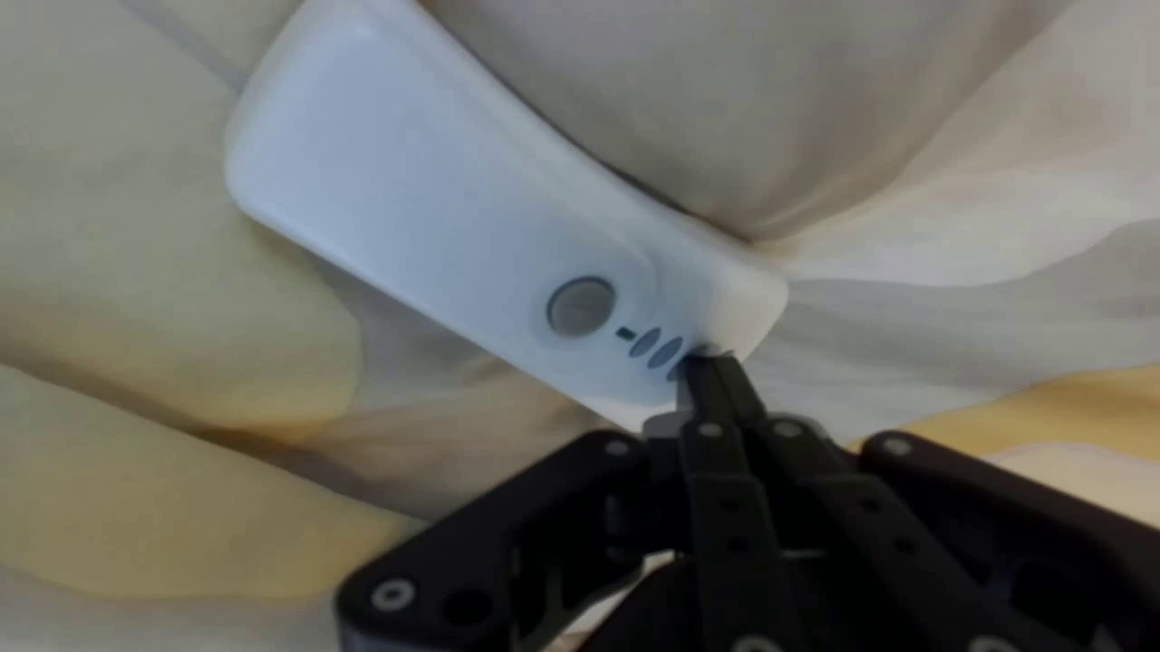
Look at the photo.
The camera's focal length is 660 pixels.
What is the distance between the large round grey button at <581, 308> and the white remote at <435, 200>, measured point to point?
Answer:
Around 3.6 cm
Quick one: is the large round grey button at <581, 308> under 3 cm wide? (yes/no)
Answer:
Yes
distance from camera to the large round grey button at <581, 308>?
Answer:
Around 13.3 cm
